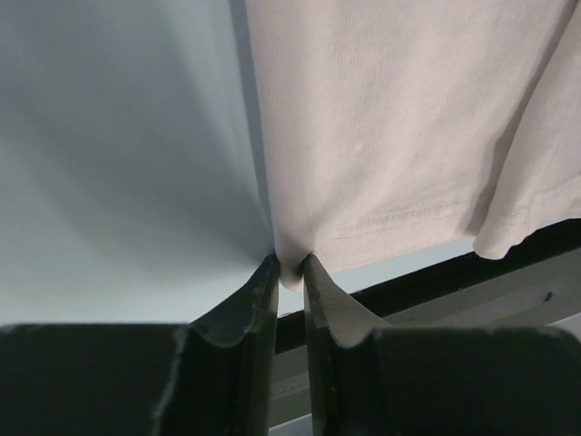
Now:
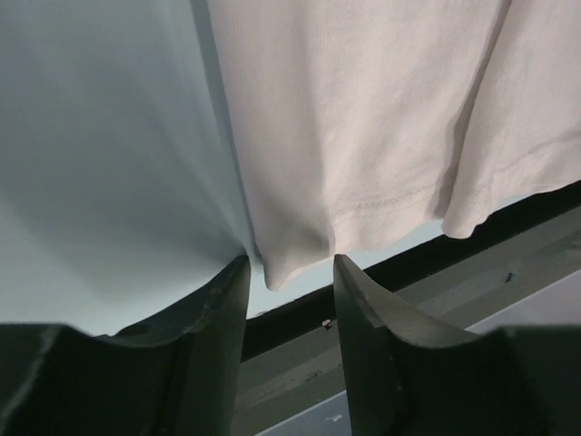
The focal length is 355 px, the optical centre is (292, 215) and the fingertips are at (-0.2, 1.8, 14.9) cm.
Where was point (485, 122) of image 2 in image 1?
[529, 141]
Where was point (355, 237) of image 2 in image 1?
[380, 248]
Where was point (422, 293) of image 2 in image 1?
[452, 306]
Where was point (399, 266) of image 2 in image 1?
[431, 278]
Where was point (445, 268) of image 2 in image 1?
[478, 283]
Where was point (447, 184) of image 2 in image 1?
[482, 202]
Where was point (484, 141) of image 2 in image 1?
[527, 161]
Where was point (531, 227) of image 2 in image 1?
[576, 247]
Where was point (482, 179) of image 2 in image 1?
[521, 200]
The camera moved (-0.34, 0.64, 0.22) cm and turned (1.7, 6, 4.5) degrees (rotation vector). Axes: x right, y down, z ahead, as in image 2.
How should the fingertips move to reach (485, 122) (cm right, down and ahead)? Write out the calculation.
In image 1: (529, 141)
Lens distortion: small
Corrected for the turn = (529, 141) rotated by (-1.7, -6, -4.5) degrees = (472, 140)
Disparity in y = 140 - 122 = 18 px
Pixels from centre = 140 - 215 = -75 px
Depth = (focal length × move down - pixels from centre × move ahead) / disparity = (355 × 0.64 - (-75) × 0.22) / 18 = (227.2 - (-16.5)) / 18 = 243.7 / 18 = 13.5 cm
Right of the camera = (x - centre x) × depth / focal length = (485 - 292) × 13.5 / 355 = 7.3 cm
Down from the camera = (y - centre y) × depth / focal length = (122 - 215) × 13.5 / 355 = -3.5 cm
Offset = (right, down, depth) - fingertips = (7.3, -3.5, 13.5) - (-0.2, 1.8, 14.9) = (7.5, -5.3, -1.4) cm
Between the fingers? no
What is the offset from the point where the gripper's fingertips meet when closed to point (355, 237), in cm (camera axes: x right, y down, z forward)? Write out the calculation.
In image 1: (380, 248)
Lens distortion: small
Corrected for the turn = (380, 248) rotated by (-1.7, -6, -4.5) degrees = (344, 252)
Disparity in y = 252 - 237 = 15 px
Pixels from centre = 252 - 215 = 37 px
Depth = (focal length × move down - pixels from centre × move ahead) / disparity = (355 × 0.64 - 37 × 0.22) / 15 = (227.2 - 8.14) / 15 = 219.06 / 15 = 14.6 cm
Right of the camera = (x - centre x) × depth / focal length = (355 - 292) × 14.6 / 355 = 2.6 cm
Down from the camera = (y - centre y) × depth / focal length = (237 - 215) × 14.6 / 355 = 0.9 cm
Offset = (right, down, depth) - fingertips = (2.6, 0.9, 14.6) - (-0.2, 1.8, 14.9) = (2.8, -0.9, -0.3) cm
Between the fingers? maybe
